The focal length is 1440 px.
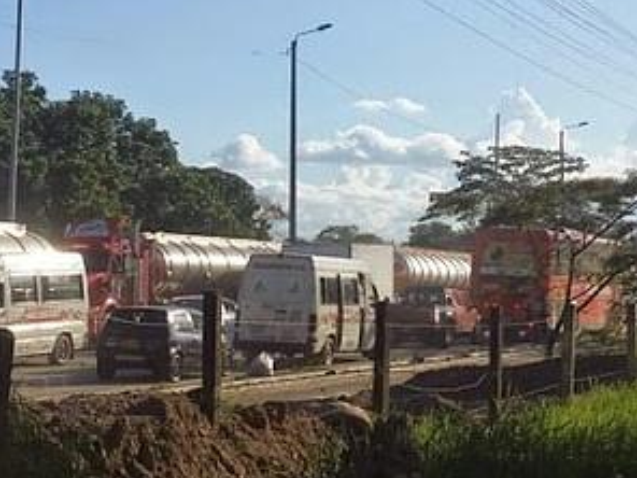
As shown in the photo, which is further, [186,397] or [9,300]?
[9,300]

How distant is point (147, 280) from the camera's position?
4012 cm

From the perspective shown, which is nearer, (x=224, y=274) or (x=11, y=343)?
(x=11, y=343)

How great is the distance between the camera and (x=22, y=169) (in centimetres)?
6061

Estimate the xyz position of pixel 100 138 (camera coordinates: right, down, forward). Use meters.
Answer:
(-10.06, -4.60, 65.43)

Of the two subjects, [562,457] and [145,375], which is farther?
[145,375]

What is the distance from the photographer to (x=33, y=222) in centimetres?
6141

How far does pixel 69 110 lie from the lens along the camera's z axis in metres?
65.0

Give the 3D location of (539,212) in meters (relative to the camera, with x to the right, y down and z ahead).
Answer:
(3.08, -0.38, 20.51)

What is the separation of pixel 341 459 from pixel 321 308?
23288mm

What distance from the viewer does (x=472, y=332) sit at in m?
47.3

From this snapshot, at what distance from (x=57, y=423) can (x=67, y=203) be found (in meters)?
54.0

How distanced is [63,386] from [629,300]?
9469 mm

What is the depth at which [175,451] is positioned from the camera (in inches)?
307

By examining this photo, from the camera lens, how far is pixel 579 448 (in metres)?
8.24

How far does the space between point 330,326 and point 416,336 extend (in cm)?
1674

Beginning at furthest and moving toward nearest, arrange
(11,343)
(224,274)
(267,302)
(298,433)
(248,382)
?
1. (224,274)
2. (267,302)
3. (248,382)
4. (298,433)
5. (11,343)

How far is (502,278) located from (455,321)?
819 cm

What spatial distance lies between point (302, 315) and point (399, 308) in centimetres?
1832

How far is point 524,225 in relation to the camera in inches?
830

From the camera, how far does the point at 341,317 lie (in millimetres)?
32013

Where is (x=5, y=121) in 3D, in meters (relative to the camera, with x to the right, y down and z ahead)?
(-13.76, -5.15, 62.13)

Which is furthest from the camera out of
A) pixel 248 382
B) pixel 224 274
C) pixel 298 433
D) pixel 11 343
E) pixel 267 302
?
pixel 224 274
